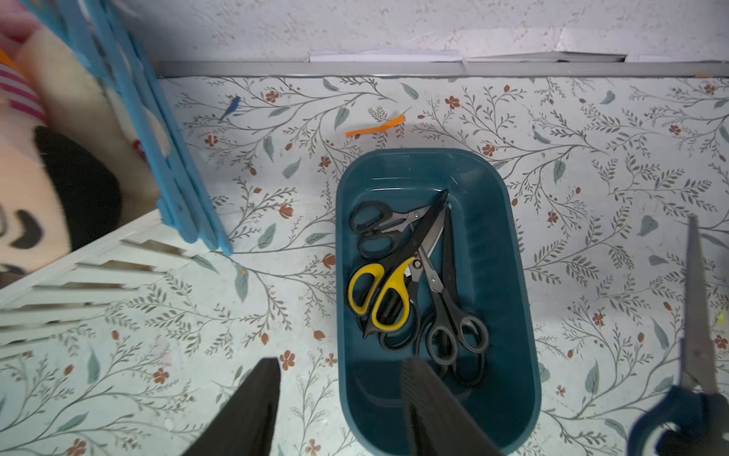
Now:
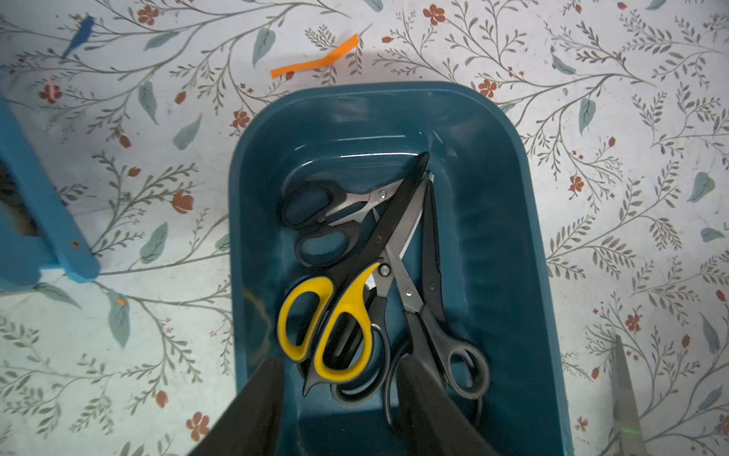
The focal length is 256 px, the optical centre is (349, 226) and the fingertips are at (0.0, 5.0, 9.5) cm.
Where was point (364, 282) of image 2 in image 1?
[404, 270]
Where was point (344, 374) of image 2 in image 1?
[390, 327]
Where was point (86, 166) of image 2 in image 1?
[228, 185]
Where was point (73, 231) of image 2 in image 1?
[218, 224]
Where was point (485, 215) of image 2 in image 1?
[484, 232]
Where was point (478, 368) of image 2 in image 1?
[480, 333]
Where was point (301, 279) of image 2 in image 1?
[363, 264]
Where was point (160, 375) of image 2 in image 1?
[265, 322]
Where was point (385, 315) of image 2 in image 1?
[417, 294]
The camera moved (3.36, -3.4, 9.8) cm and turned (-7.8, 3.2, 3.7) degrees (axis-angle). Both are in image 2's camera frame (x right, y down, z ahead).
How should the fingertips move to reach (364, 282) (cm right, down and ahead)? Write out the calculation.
In image 1: (404, 270)
Lens distortion: small
Corrected for the turn = (404, 270) rotated by (7.8, -3.2, -3.7) degrees = (390, 231)
Disparity in y = 231 - 282 = -51 px
Pixels from centre = 231 - 226 = 5 px
Depth = (focal length · move down - pixels from centre · move ahead) / disparity = (256 · (-3.4) - 5 · 9.8) / (-51) = (-870.4 - 49) / (-51) = -919.4 / (-51) = 18.0 cm
Right of the camera ≈ 1.1 cm
Down from the camera ≈ 3.7 cm
From the fingertips = (right, down, depth) - fingertips = (1.1, 3.7, 18.0) - (0.0, 5.0, 9.5) = (1.1, -1.3, 8.5) cm
Would the fingertips close on that exact spot? no
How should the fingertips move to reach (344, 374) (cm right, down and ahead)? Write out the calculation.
In image 1: (390, 327)
Lens distortion: small
Corrected for the turn = (390, 327) rotated by (7.8, -3.2, -3.7) degrees = (379, 286)
Disparity in y = 286 - 374 = -88 px
Pixels from centre = 286 - 226 = 60 px
Depth = (focal length · move down - pixels from centre · move ahead) / disparity = (256 · (-3.4) - 60 · 9.8) / (-88) = (-870.4 - 588) / (-88) = -1458.4 / (-88) = 16.6 cm
Right of the camera ≈ -0.3 cm
Down from the camera ≈ 9.0 cm
From the fingertips = (right, down, depth) - fingertips = (-0.3, 9.0, 16.6) - (0.0, 5.0, 9.5) = (-0.3, 4.0, 7.1) cm
Would the fingertips close on that exact spot? no
